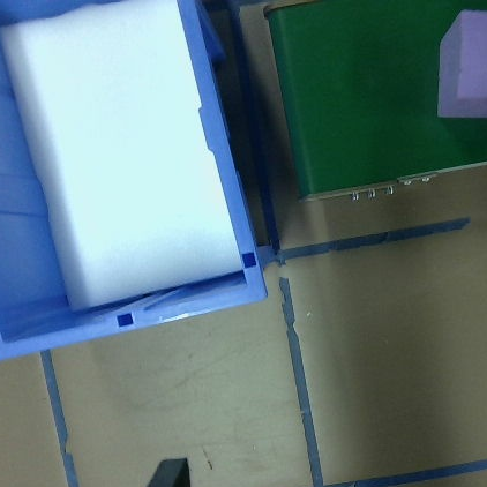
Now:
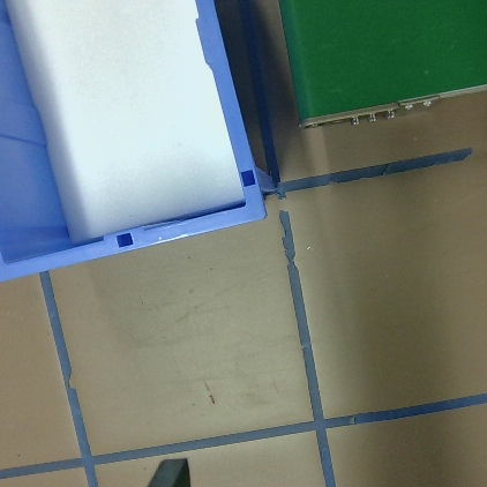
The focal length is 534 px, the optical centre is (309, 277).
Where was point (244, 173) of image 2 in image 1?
[244, 255]
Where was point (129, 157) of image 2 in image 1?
[130, 226]
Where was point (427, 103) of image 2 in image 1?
[425, 179]
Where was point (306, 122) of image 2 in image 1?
[307, 198]
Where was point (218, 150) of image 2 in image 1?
[219, 220]
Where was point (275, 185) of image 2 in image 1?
[274, 253]
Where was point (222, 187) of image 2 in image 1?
[222, 257]
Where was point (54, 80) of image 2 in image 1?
[57, 151]
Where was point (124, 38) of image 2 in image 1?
[126, 111]
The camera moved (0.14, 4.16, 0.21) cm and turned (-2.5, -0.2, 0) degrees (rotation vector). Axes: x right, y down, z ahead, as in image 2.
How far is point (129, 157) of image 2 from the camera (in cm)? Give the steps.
In image 1: (130, 226)
Lens distortion: small
Without the rotation = (130, 226) rotated by (2.5, 0.2, 0) degrees = (131, 202)
Shift in y = 202 - 157 = 45 px
Pixels from centre = 202 - 277 = -75 px
Depth = (focal length × move down - pixels from centre × move ahead) / shift = (534 × 4.16 - (-75) × 0.21) / 45 = (2221.44 - (-15.75)) / 45 = 2237.19 / 45 = 49.7 cm
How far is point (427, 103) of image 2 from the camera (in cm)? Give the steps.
In image 1: (425, 179)
Lens distortion: small
Without the rotation = (425, 179) rotated by (2.5, 0.2, 0) degrees = (428, 155)
Shift in y = 155 - 103 = 52 px
Pixels from centre = 155 - 277 = -122 px
Depth = (focal length × move down - pixels from centre × move ahead) / shift = (534 × 4.16 - (-122) × 0.21) / 52 = (2221.44 - (-25.62)) / 52 = 2247.06 / 52 = 43.2 cm
